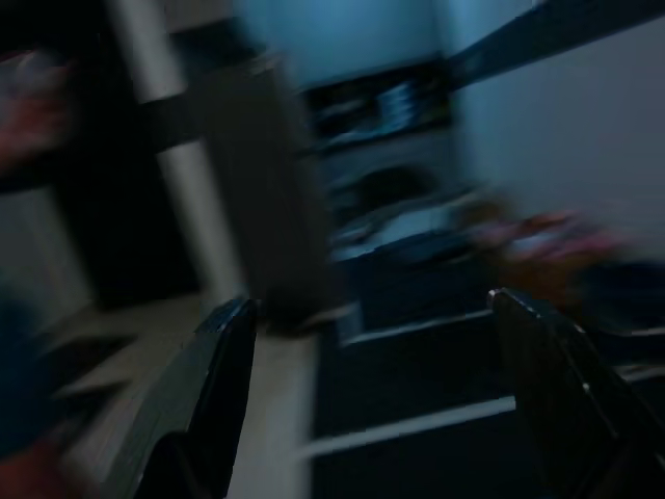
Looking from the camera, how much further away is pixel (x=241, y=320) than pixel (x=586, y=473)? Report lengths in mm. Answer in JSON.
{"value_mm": 23}
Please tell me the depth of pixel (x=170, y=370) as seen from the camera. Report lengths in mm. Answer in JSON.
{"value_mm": 79}
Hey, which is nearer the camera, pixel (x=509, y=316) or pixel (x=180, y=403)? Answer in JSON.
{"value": "pixel (x=180, y=403)"}
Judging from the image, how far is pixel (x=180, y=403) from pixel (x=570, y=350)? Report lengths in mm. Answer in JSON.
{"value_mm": 70}
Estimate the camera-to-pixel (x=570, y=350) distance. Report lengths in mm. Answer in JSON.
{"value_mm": 79}
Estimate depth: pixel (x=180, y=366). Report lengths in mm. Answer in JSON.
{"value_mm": 79}
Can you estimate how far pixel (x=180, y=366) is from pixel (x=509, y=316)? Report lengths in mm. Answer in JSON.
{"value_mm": 75}
